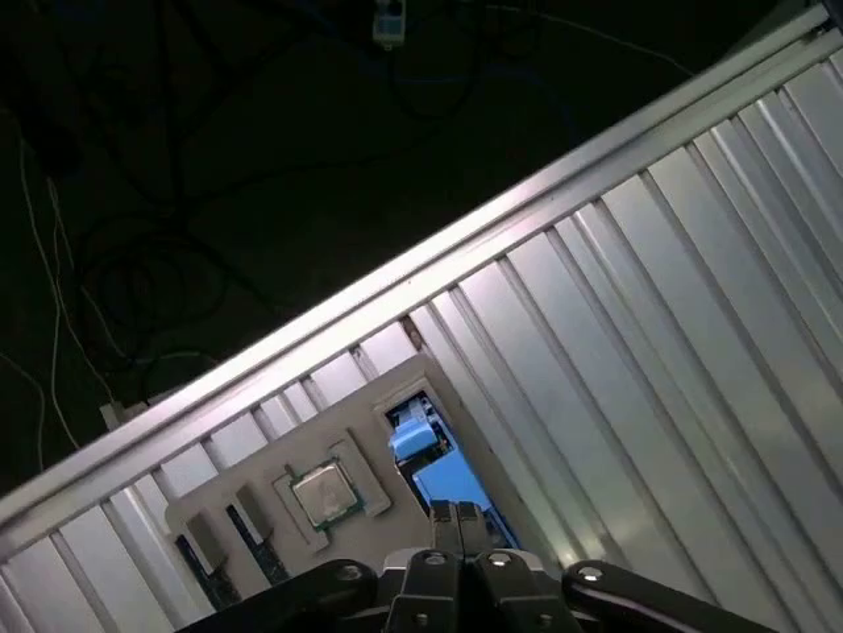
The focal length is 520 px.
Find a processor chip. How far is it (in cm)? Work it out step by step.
Location: (323, 491)
Opposite edges: (312, 471), (339, 518)
Span in pixels = √((339 − 312)² + (518 − 471)²) = 54 px
Actual span ≈ 3.5 cm
Distance from the camera = focal length × actual span / span in pixels = 520 × 3.5 / 54 = 33.7 cm
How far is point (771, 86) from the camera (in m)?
0.374
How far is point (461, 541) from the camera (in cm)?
13.1
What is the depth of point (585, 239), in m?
0.367
